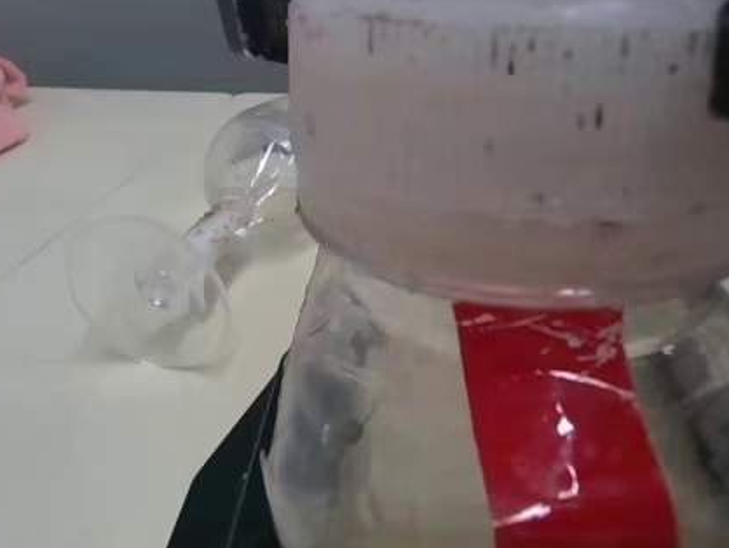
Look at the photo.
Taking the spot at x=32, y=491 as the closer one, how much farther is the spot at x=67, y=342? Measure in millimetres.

About 73 millimetres

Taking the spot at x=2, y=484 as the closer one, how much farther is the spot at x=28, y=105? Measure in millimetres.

About 410 millimetres

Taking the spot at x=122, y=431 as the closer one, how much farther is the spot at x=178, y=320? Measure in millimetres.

About 55 millimetres

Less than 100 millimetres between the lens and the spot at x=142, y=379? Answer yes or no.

No

